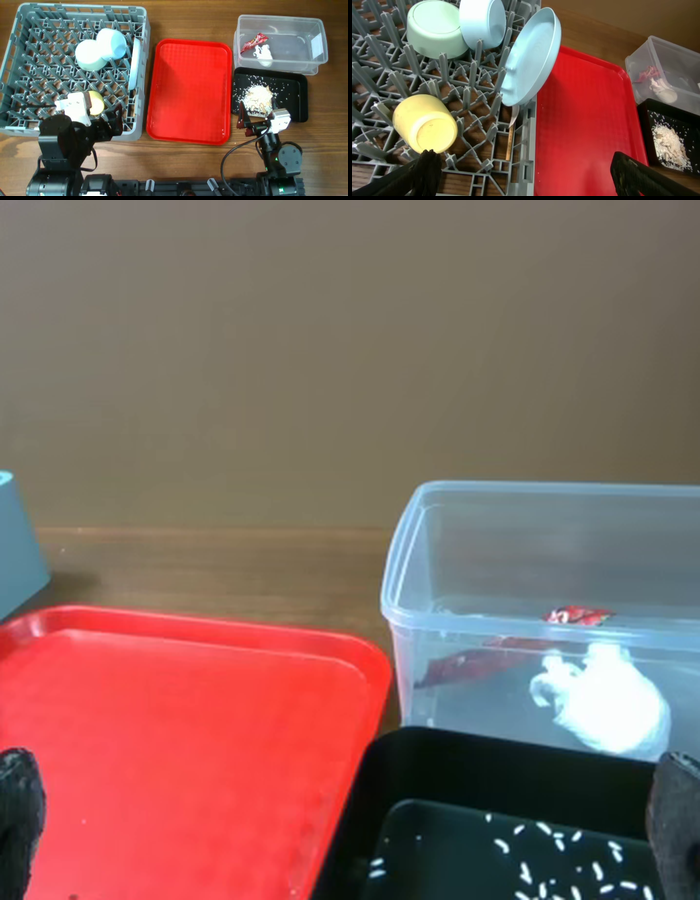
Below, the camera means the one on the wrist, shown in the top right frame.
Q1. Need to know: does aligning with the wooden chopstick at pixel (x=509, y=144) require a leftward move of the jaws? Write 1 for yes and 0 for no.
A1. 1

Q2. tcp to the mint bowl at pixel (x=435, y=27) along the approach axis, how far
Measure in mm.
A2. Approximately 256 mm.

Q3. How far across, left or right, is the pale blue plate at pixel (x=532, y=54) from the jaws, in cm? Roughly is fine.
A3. Looks like 1 cm to the right.

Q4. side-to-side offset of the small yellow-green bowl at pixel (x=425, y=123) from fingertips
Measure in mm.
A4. Something like 120 mm to the left.

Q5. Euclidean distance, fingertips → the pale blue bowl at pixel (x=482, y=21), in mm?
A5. Looks like 290 mm.

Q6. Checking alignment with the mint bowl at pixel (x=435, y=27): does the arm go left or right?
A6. Left, no doubt.

